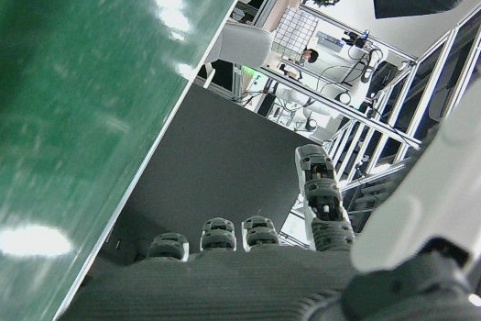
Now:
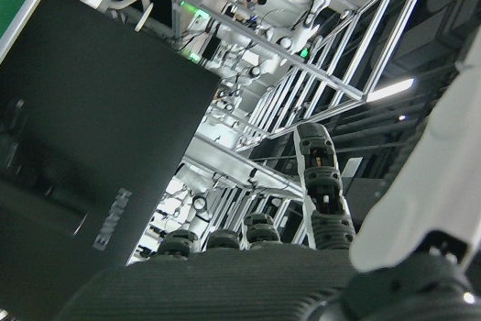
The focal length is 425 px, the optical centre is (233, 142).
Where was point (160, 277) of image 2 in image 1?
on the gripper
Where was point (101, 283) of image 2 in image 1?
on the gripper
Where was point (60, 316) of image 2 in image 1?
on the gripper
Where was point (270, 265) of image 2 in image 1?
on the gripper
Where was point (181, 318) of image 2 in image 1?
on the gripper
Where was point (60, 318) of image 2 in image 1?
on the gripper
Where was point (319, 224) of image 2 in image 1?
on the gripper
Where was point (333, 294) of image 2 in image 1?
on the gripper
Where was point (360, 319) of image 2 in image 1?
on the gripper
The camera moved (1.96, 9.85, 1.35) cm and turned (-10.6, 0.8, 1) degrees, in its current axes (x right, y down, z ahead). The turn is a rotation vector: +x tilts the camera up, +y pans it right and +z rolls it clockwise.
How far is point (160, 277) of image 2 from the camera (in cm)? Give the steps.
In image 1: it moves with the camera, so can't triangulate
Depth by eye ≈ 8.8 cm
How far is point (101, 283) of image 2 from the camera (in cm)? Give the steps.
In image 1: it moves with the camera, so can't triangulate
Depth by eye ≈ 8.8 cm
